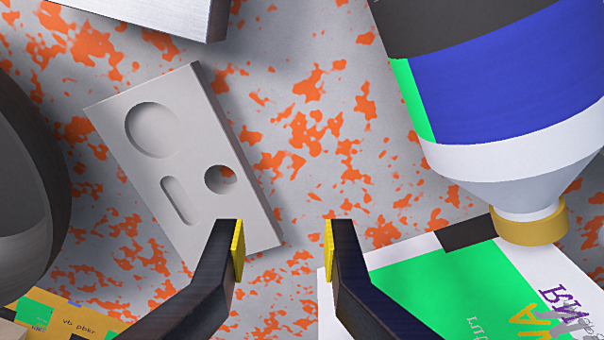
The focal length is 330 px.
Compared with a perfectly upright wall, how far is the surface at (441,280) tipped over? Approx. 0°
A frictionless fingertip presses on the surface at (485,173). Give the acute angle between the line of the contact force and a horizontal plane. Approx. 50°
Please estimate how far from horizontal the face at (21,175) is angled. Approx. 0°
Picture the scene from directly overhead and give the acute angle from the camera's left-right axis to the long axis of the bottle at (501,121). Approx. 63°
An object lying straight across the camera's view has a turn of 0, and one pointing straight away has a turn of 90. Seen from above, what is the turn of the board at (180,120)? Approx. 69°
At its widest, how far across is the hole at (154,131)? Approx. 3.0cm
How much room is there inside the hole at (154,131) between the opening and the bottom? Approx. 0.4cm
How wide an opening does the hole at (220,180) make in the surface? Approx. 1.8cm
